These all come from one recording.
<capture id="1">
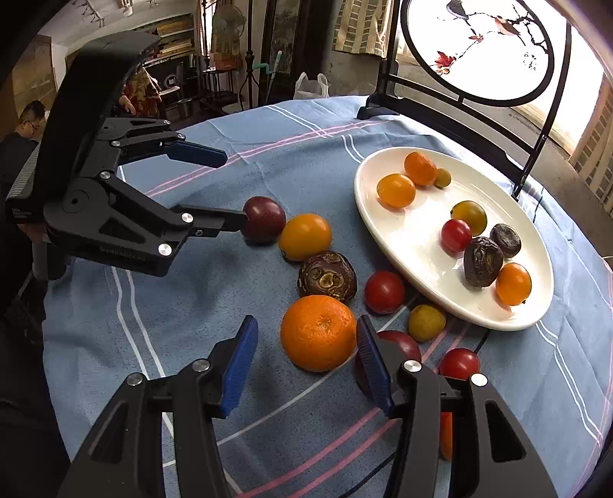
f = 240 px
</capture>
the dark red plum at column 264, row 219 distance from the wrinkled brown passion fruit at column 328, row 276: 2.6 inches
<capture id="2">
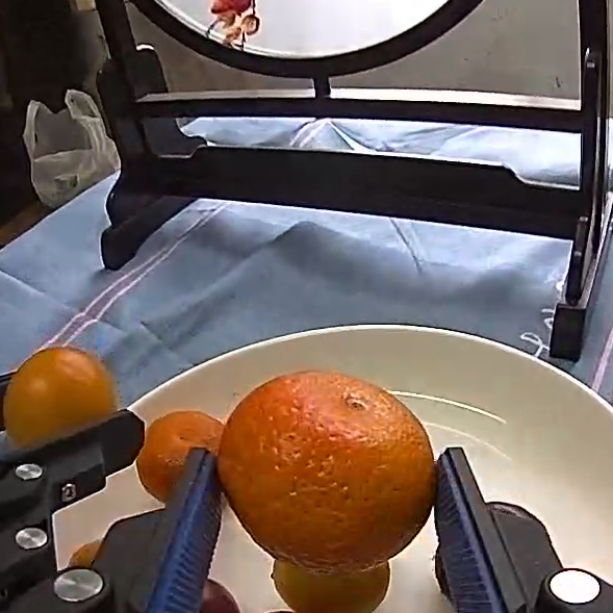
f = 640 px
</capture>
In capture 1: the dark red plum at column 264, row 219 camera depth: 7.0 inches
